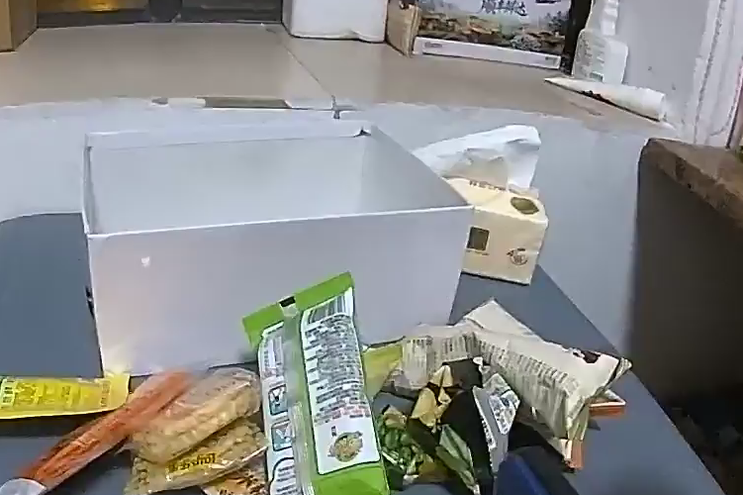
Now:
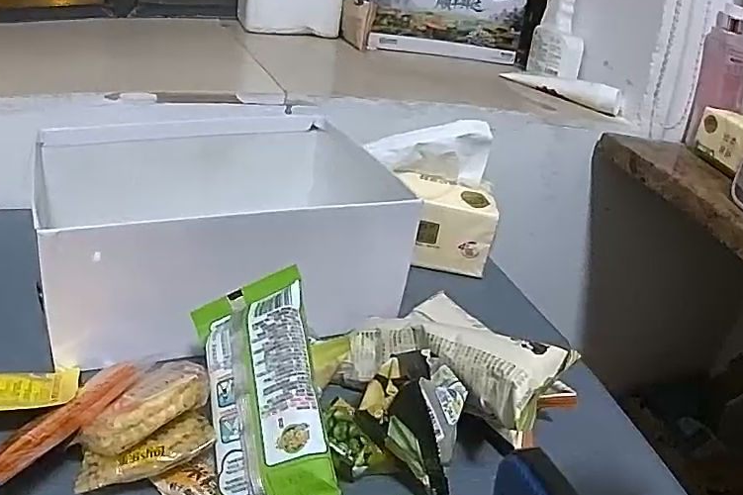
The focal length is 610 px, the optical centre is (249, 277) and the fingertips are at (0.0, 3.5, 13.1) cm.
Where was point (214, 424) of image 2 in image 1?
[265, 431]
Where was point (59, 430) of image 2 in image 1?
[109, 436]
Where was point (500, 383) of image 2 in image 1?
[551, 392]
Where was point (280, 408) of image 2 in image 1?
[333, 416]
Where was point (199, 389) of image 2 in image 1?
[251, 396]
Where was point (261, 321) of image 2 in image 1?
[314, 328]
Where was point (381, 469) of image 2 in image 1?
[431, 478]
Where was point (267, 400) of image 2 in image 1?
[320, 408]
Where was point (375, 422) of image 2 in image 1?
[427, 430]
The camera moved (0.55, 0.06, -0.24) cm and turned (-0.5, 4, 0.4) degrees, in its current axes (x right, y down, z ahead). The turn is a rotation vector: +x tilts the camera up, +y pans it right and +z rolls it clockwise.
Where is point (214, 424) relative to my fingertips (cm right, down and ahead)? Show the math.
In image 1: (265, 431)
Lens distortion: small
With the camera's turn undone = (265, 431) rotated by (0.5, -4, -0.4) degrees = (223, 425)
Disparity in x = 223 - 214 = 9 px, too small to triangulate
Estimated depth: about 34.5 cm
Right of the camera: about -2.0 cm
Down from the camera: about 8.5 cm
Offset = (right, down, depth) - fingertips = (-2.0, 8.5, 34.5) - (0.0, 3.5, 13.1) = (-2.0, 5.0, 21.4) cm
Between the fingers? no
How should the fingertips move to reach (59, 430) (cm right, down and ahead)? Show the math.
In image 1: (109, 436)
Lens distortion: small
With the camera's turn undone = (109, 436) rotated by (0.5, -4, -0.4) degrees = (65, 434)
Disparity in x = 65 - 59 = 6 px, too small to triangulate
Estimated depth: about 33.2 cm
Right of the camera: about -10.9 cm
Down from the camera: about 8.8 cm
Offset = (right, down, depth) - fingertips = (-10.9, 8.8, 33.2) - (0.0, 3.5, 13.1) = (-10.9, 5.3, 20.1) cm
Between the fingers? no
